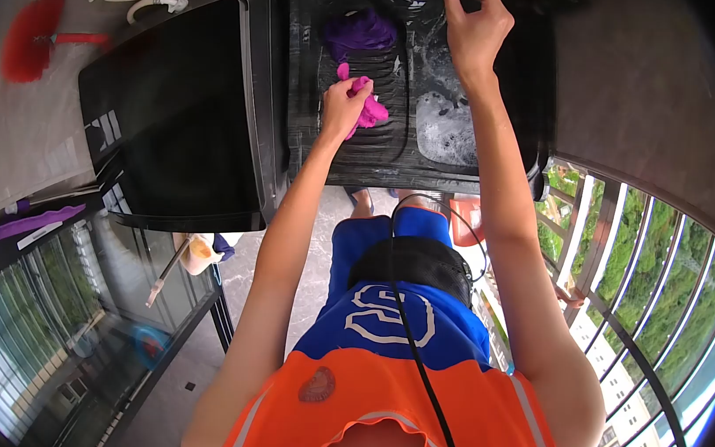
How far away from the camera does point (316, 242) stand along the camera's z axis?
156.9cm

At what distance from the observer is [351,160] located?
24.21 inches

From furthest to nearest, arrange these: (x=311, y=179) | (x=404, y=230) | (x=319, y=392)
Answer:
(x=404, y=230), (x=311, y=179), (x=319, y=392)

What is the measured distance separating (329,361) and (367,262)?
0.296 meters

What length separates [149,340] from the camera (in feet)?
6.201

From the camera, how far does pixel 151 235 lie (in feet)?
5.363

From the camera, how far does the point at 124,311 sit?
182.2cm

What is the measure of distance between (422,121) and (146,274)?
7.951 ft

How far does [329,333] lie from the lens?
0.292 meters

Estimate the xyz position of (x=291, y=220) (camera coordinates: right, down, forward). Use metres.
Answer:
(-0.093, -0.004, 0.377)

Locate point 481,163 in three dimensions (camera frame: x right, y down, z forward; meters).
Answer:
(0.160, -0.076, 0.316)

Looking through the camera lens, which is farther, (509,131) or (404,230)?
(404,230)

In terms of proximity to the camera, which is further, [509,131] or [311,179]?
[311,179]

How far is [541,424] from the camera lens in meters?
0.137

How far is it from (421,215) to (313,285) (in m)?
1.094

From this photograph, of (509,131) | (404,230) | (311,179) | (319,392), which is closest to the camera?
(319,392)

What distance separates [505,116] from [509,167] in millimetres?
62

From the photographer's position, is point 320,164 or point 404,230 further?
point 404,230

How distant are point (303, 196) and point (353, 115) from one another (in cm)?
15.0

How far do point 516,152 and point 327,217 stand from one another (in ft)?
4.138

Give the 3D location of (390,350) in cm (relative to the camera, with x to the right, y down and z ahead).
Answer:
(3.6, 13.1, 25.8)

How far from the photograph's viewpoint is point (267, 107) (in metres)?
0.498

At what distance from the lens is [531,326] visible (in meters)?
0.228
